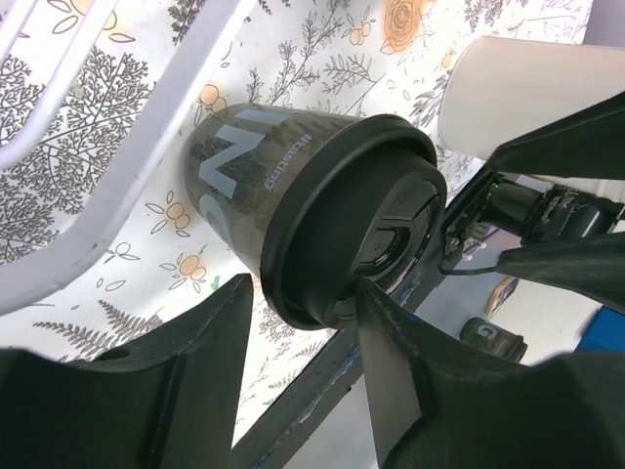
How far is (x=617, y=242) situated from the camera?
11.1 cm

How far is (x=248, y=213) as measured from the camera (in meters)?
0.143

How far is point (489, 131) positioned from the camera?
1.044 feet

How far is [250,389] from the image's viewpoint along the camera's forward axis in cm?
32.3

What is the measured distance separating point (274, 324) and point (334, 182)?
0.673 feet

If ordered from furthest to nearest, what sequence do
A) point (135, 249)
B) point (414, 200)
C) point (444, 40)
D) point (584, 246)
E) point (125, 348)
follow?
point (444, 40) > point (135, 249) > point (414, 200) > point (584, 246) > point (125, 348)

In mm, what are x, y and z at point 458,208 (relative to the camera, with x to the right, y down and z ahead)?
(188, -36, 466)

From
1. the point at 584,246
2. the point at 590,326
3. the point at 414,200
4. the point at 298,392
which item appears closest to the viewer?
the point at 584,246

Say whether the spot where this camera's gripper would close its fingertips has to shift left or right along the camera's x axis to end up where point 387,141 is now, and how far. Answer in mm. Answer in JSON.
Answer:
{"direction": "right", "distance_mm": 30}

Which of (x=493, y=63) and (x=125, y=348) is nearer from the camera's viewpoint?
(x=125, y=348)

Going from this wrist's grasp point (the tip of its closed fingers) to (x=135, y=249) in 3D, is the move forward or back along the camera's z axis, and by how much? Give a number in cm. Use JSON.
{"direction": "forward", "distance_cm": 4.4}

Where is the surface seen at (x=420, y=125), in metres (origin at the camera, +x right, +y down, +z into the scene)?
(0.099, -0.096, 0.327)

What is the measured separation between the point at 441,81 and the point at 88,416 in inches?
13.58

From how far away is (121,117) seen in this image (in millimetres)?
162

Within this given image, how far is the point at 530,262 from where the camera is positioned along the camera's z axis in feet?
0.410

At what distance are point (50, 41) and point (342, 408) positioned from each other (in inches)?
18.95

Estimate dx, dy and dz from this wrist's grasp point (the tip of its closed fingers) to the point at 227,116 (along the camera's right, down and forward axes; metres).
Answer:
(-0.035, -0.075, 0.030)

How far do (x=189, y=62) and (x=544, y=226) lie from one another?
472 millimetres

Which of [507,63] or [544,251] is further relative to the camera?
[507,63]

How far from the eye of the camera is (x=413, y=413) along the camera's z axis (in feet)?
0.217

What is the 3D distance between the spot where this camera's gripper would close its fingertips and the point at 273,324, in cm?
16.6

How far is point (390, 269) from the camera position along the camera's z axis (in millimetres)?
154

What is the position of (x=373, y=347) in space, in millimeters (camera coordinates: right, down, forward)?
(19, 30, 104)

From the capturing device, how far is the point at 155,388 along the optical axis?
0.184ft

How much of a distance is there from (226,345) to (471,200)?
1.434 ft

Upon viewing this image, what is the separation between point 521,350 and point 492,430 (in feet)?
2.580

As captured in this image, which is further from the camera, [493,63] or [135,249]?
[493,63]
